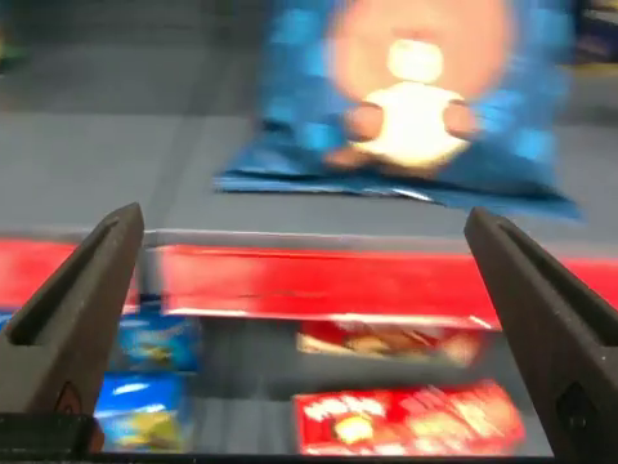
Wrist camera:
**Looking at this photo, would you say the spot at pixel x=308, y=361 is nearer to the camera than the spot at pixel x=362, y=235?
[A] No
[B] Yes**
[A] No

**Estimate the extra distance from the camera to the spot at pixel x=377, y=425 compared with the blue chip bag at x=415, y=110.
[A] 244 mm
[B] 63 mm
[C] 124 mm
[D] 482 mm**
[A] 244 mm

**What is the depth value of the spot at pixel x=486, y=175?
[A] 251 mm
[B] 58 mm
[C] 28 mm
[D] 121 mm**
[A] 251 mm

